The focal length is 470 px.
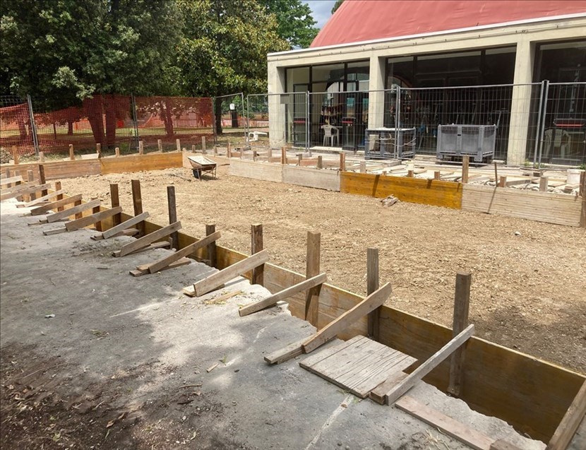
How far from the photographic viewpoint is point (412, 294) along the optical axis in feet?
20.6

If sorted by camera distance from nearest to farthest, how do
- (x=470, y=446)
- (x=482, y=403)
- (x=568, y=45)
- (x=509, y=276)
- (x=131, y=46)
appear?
(x=470, y=446)
(x=482, y=403)
(x=509, y=276)
(x=568, y=45)
(x=131, y=46)

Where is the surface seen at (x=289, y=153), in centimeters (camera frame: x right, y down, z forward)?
(-17, -315, 2088)

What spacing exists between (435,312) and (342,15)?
24.8m

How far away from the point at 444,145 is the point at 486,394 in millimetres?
12783

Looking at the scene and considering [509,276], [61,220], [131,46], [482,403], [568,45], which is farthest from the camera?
[131,46]

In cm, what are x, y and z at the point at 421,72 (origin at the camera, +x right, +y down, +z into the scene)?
(550, -655, 2028)

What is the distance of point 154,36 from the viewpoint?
24016 millimetres

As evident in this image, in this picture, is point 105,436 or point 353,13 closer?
point 105,436

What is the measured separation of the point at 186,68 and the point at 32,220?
2419cm

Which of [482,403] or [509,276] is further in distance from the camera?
[509,276]

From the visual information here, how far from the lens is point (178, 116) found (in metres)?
25.2

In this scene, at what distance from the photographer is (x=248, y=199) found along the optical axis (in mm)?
13180

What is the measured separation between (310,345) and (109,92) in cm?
2222

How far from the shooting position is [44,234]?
29.9ft

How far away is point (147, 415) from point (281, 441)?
112cm

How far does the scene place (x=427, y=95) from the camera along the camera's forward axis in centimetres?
1917

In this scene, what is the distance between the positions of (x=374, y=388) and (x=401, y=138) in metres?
14.7

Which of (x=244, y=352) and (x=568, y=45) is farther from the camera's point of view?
(x=568, y=45)

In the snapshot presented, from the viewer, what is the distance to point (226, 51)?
3206 centimetres

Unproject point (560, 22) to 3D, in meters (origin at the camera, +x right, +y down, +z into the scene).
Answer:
(8.61, -6.53, 15.22)

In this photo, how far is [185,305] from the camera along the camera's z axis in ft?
19.0

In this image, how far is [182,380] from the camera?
417 cm
